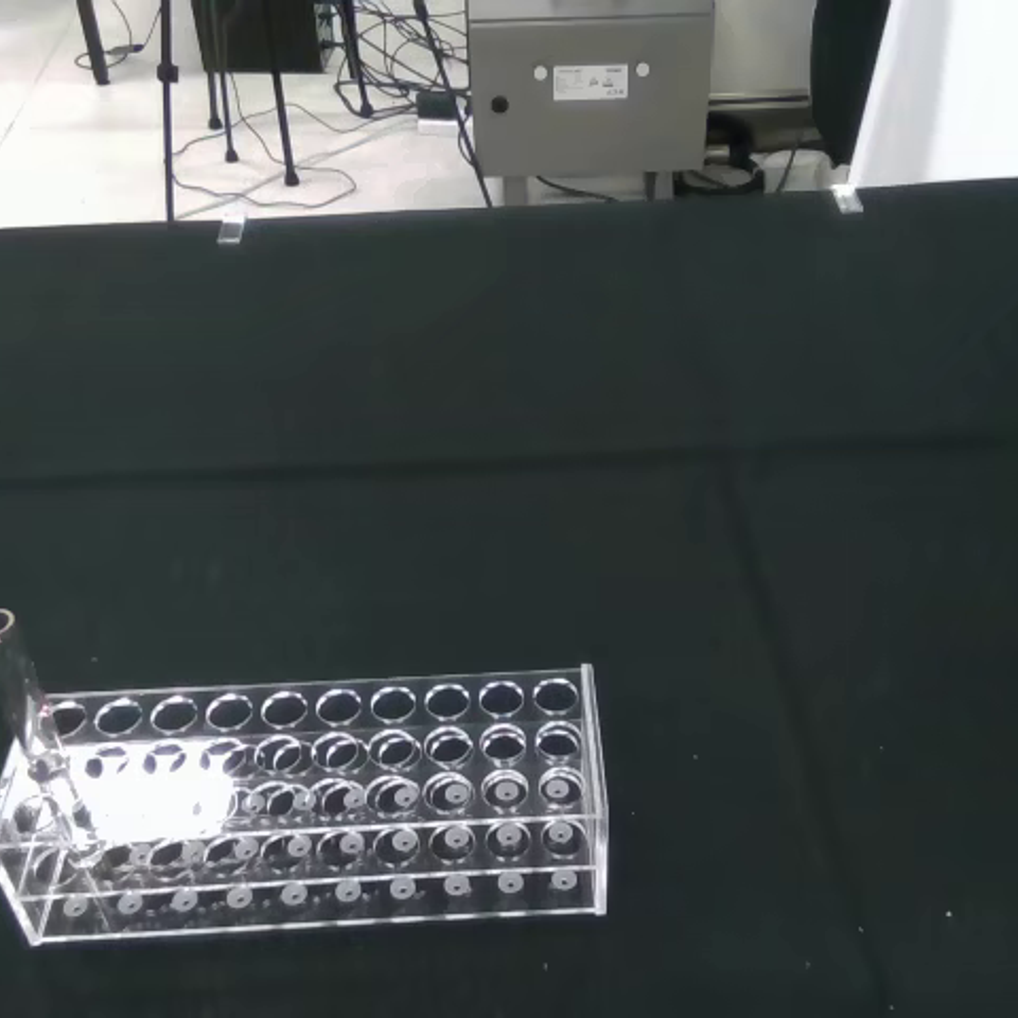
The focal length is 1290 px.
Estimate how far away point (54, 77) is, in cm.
322.4
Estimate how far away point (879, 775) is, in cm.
62.2
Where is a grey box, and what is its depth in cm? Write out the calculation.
Position in the image: (588, 85)
Edges: (471, 88), (709, 88)
Size in pixels = 709 - 471 = 238 px
Actual size ≈ 42.4 cm
Depth = focal length * actual size / size in pixels = 1290 * 42.4 / 238 = 229.8 cm
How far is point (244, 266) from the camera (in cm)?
101.1
